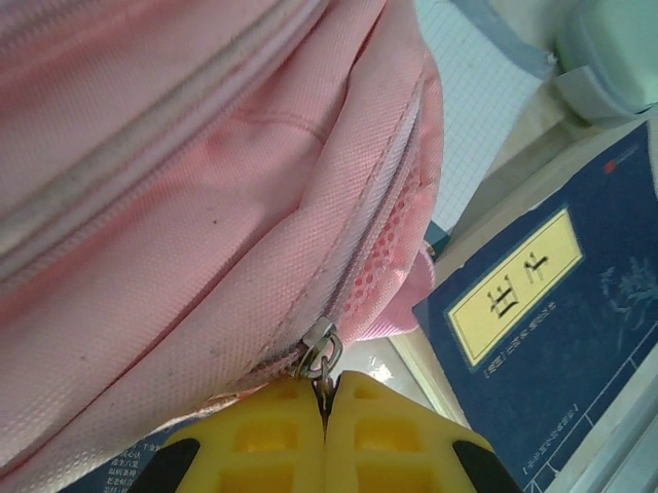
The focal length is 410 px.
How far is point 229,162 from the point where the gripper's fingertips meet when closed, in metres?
0.06

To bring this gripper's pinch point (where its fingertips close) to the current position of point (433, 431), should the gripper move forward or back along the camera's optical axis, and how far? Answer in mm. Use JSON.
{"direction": "back", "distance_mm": 27}

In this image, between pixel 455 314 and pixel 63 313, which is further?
pixel 455 314

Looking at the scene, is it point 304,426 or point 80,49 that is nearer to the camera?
point 304,426

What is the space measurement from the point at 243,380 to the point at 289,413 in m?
0.02

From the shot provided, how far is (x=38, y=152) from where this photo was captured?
0.09 meters

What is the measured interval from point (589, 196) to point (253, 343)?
21.3 cm

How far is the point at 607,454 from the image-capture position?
23.5 cm

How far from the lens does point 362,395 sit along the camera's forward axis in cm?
8.1

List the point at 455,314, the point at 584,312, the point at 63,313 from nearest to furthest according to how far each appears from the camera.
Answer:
1. the point at 63,313
2. the point at 455,314
3. the point at 584,312

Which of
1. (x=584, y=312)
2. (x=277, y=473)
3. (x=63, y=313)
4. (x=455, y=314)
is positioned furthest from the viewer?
(x=584, y=312)

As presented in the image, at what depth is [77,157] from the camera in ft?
0.29

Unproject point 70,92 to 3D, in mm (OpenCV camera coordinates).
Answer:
(-57, -36, 90)

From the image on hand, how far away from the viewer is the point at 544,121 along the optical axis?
0.25 metres

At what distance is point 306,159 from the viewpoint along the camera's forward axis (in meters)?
0.10

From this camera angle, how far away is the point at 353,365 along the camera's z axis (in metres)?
0.19

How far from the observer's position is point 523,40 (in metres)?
0.26

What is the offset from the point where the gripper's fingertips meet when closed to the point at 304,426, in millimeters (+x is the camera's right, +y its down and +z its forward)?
(-4, -4, -25)

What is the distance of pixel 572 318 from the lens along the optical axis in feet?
0.71

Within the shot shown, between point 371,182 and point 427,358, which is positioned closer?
point 371,182

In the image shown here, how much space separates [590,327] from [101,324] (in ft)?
0.79

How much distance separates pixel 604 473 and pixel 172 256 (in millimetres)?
275

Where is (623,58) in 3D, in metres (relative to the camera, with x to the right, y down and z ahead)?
(0.172, -0.110, 0.228)

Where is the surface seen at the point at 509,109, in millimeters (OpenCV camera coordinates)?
(112, -84, 241)

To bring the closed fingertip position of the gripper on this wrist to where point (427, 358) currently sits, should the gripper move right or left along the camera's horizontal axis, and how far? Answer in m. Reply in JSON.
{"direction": "right", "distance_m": 0.048}

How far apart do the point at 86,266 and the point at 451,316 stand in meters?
0.15
